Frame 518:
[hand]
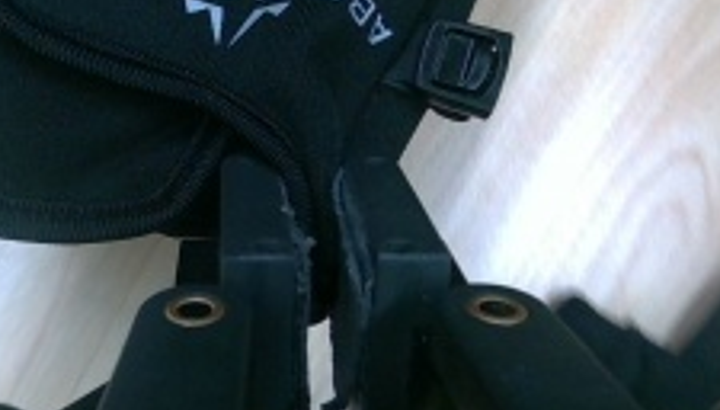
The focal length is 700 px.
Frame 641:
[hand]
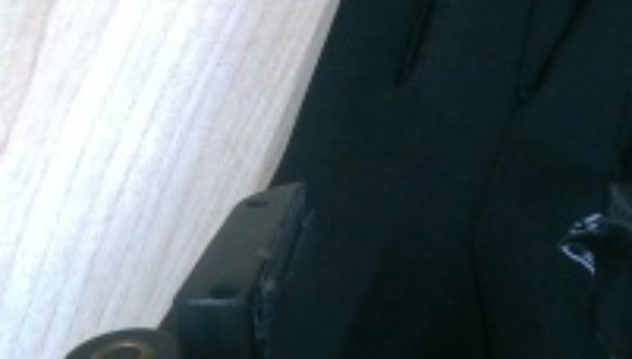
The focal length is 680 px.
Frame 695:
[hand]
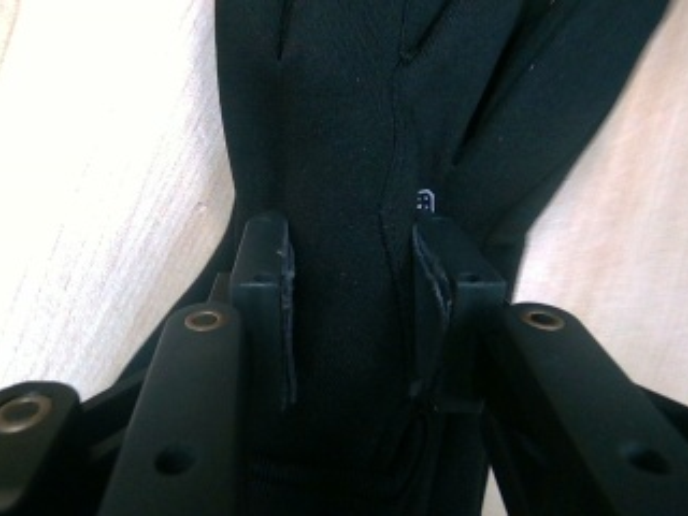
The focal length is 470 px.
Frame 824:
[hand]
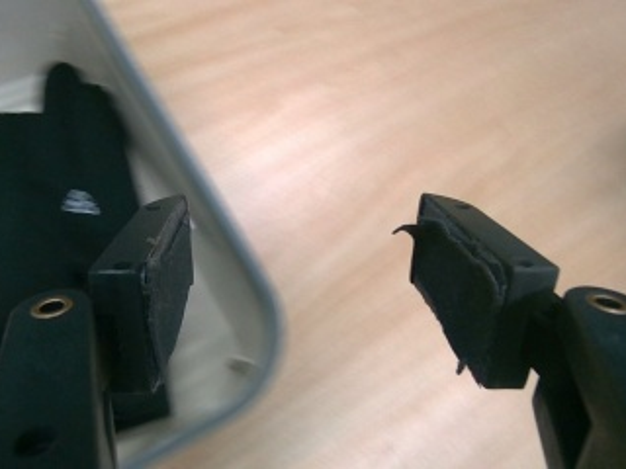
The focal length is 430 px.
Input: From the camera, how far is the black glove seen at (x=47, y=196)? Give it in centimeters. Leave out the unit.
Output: 23.3
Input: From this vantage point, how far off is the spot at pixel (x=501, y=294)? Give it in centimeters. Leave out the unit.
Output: 7.8
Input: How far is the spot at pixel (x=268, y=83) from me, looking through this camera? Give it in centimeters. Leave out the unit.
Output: 32.4
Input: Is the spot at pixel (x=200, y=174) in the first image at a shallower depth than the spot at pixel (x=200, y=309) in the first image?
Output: No
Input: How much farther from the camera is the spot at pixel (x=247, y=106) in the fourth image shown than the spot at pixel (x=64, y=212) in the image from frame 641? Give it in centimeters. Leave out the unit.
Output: 14.0
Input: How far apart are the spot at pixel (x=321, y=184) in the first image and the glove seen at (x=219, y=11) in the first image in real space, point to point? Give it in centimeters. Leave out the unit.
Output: 2.8
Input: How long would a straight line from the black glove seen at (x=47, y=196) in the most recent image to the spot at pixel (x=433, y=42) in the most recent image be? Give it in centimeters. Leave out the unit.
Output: 33.2
